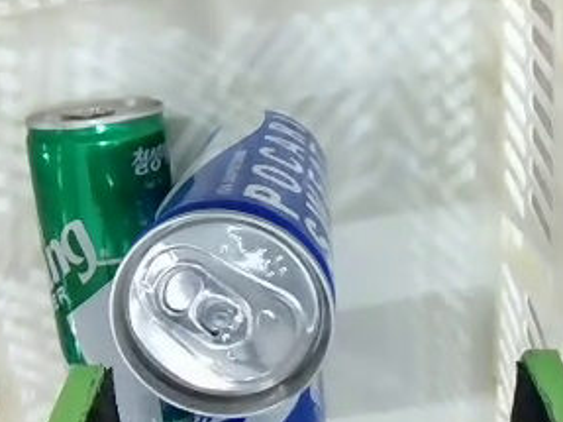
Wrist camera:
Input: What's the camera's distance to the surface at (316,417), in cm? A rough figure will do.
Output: That's 25 cm.
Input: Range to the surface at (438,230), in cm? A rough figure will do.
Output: 29 cm.
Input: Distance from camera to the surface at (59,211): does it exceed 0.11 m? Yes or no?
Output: Yes.
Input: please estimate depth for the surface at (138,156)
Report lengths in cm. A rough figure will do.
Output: Roughly 24 cm from the viewpoint.
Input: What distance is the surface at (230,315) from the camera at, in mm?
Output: Looks like 167 mm.
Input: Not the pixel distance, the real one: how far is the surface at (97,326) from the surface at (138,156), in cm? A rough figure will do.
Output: Straight line: 7 cm.
